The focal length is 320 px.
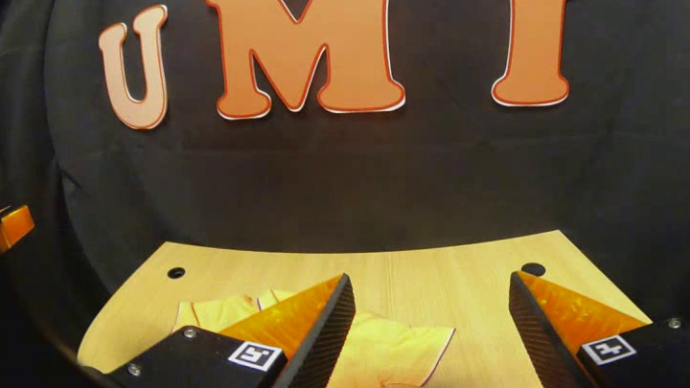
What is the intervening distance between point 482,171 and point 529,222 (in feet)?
0.722

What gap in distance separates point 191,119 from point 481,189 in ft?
2.132

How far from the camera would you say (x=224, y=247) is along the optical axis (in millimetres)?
795

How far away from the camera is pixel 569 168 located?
1.790 feet

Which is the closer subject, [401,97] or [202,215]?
[401,97]

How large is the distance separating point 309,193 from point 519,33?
0.555m

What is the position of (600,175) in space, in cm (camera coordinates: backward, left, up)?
(-54.3, -59.3, 2.4)

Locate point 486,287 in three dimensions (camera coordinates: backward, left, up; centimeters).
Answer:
(-55.1, -26.8, -22.7)

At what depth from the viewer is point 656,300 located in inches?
17.73

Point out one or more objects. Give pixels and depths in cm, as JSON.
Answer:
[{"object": "wooden counter", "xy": [469, 271], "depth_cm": 61.3}]

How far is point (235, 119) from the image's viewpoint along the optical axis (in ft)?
1.894

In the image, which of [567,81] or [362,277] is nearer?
[567,81]

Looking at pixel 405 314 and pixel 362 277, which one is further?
pixel 362 277

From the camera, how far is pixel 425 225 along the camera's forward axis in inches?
26.59

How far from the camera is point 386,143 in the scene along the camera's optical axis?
0.568m

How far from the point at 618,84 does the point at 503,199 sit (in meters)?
0.403

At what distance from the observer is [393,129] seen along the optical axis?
1.803 feet

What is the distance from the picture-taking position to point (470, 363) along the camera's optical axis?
0.388 meters
